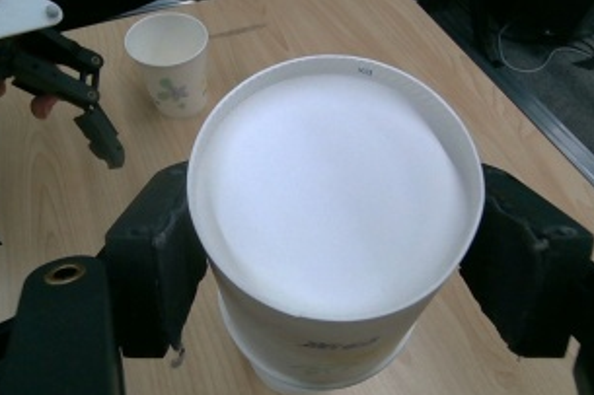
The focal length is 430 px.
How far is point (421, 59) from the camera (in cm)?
49.3
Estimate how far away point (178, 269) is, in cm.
7.6
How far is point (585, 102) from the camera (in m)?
1.379
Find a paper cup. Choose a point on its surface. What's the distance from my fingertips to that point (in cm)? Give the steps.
Where the fingertips would meet: pixel (326, 191), depth ≈ 11.2 cm
Paper cup: pixel (335, 176), depth ≈ 8.5 cm
Forward = object depth - fingertip depth = 8.5 - 11.2 = -2.7 cm
Right of the fingertips ≈ 0.0 cm
Down from the fingertips ≈ -0.5 cm
Total distance = √(forward² + right² + down²) = √((-2.7)² + 0.0² + (-0.5)²) = 2.7 cm
